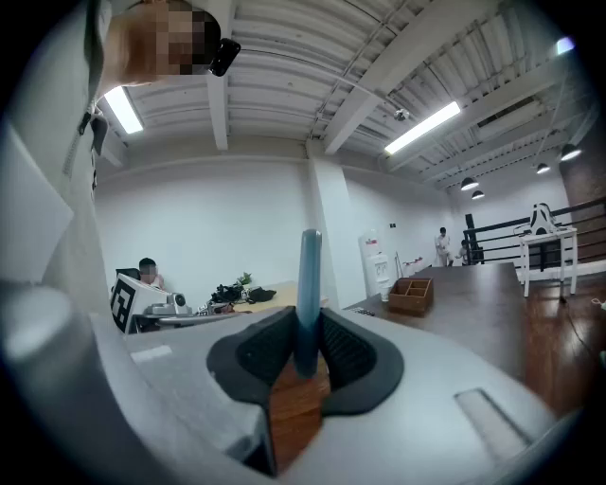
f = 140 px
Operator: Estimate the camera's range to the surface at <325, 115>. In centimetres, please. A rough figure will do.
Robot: Somewhere near 167 centimetres.
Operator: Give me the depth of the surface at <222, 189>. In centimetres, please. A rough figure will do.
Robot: Somewhere near 176 centimetres.
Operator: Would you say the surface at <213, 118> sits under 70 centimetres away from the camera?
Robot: No.
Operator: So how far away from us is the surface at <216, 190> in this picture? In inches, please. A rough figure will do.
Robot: It's 68 inches away.
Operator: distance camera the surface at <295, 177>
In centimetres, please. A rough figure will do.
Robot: I'd estimate 216 centimetres.
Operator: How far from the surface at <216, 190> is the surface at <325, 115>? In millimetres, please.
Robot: About 1897 millimetres.
